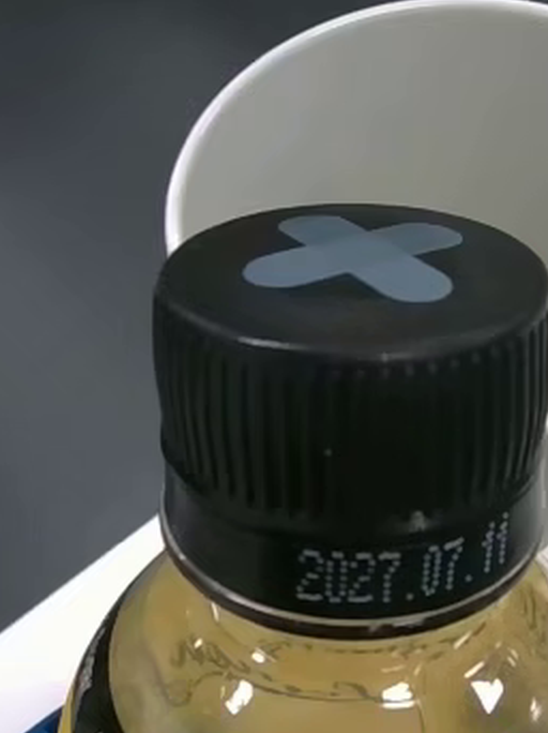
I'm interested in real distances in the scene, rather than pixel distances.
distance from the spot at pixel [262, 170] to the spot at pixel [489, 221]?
0.13 metres.
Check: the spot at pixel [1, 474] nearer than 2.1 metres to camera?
Yes.
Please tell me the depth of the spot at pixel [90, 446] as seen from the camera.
1.40 metres.
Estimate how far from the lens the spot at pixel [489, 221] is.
0.42 metres.
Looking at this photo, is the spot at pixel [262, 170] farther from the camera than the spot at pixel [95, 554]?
No.
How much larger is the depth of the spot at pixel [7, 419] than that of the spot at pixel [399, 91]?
1.09 metres.
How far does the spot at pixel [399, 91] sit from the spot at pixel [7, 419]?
1.22 metres.
